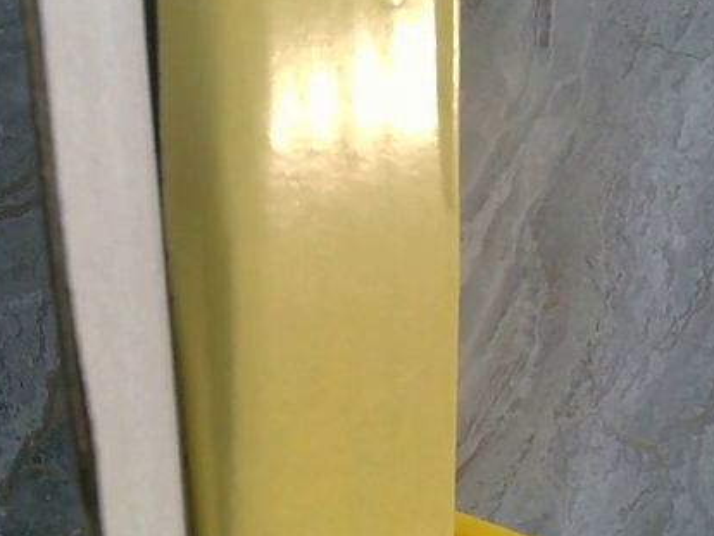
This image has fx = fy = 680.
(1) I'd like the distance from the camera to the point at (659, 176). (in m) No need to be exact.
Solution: Approximately 0.20 m.
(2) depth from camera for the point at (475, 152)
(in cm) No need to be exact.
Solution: Approximately 20 cm.
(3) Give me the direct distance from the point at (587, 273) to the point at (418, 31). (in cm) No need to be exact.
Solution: Approximately 16 cm.
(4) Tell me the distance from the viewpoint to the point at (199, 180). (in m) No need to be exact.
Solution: Approximately 0.05 m.
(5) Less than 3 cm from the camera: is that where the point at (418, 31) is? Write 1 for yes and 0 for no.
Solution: 0
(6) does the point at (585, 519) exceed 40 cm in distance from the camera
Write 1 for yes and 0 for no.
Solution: 0
